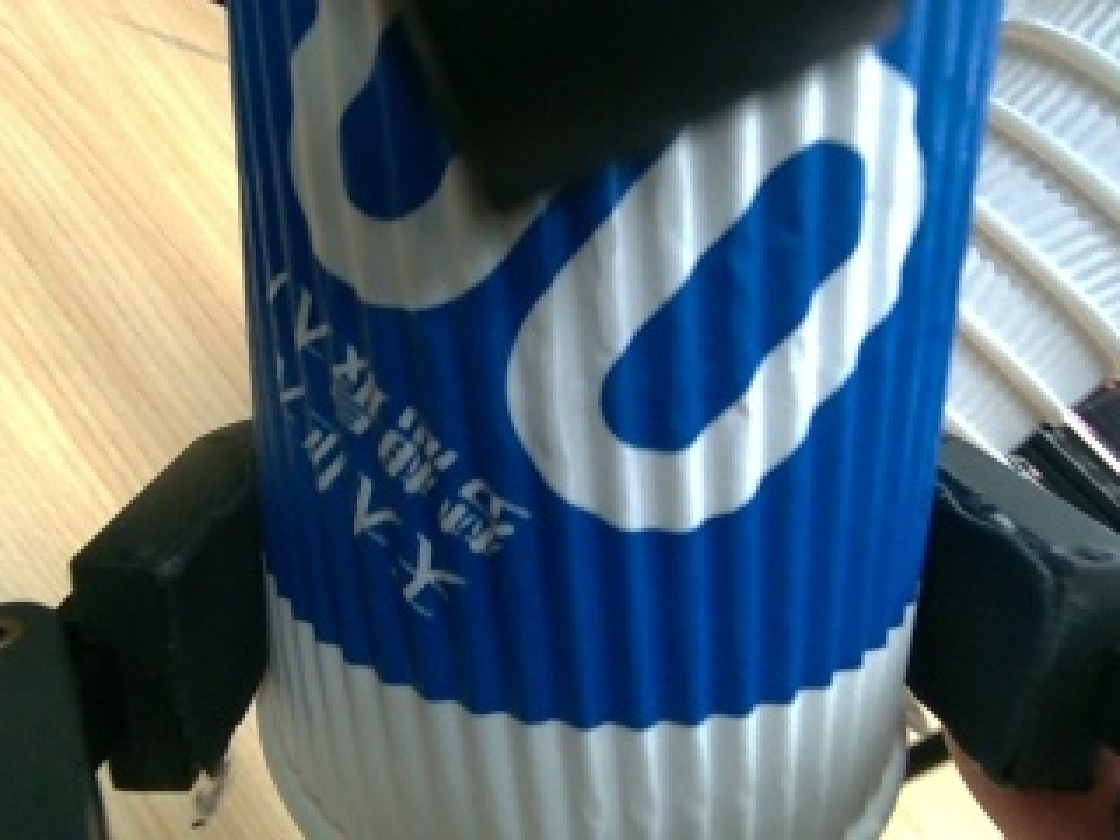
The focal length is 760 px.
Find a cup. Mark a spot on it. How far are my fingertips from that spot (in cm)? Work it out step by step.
Where the fingertips would meet: pixel (565, 463), depth ≈ 11.2 cm
Cup: pixel (589, 526), depth ≈ 5.3 cm
Forward = object depth − fingertip depth = 5.3 − 11.2 = -5.9 cm
Right of the fingertips ≈ -0.3 cm
Down from the fingertips ≈ 0.1 cm
Straight-line distance = √(forward² + right² + down²) = √((-5.9)² + (-0.3)² + 0.1²) = 5.9 cm
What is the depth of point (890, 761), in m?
0.071
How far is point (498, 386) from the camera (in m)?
0.051
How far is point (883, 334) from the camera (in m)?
0.053
